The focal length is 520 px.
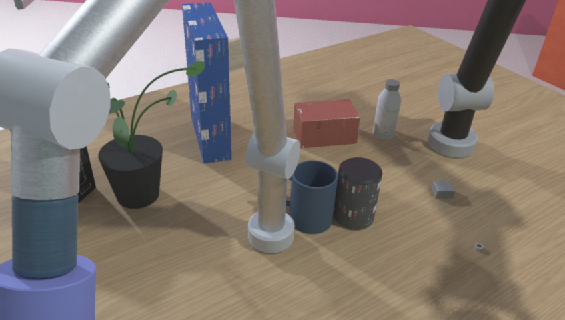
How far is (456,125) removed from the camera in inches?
42.26

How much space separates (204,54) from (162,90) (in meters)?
0.41

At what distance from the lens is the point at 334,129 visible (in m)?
1.10

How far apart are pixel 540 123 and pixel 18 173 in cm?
118.1

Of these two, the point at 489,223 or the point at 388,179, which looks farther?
the point at 388,179

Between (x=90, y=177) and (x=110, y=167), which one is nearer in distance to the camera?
(x=110, y=167)

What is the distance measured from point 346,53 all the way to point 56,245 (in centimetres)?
125.1

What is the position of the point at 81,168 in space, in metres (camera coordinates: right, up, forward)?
(-0.360, -0.015, 0.923)

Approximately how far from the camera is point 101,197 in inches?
37.69

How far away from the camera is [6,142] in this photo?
1.09 m

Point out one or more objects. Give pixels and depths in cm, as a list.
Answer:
- can (357, 193): 85.6 cm
- box (326, 123): 108.3 cm
- mug (310, 200): 85.2 cm
- block (443, 190): 97.8 cm

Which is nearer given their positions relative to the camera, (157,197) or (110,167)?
(110,167)

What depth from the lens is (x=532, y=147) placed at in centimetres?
114.1

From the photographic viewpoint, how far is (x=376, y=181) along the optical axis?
2.791 feet

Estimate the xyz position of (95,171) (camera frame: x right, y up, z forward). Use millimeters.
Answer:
(-370, -22, 1020)

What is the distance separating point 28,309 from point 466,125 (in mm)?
923

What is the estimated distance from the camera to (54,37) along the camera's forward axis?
14.82 inches

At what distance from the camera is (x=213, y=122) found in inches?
39.39
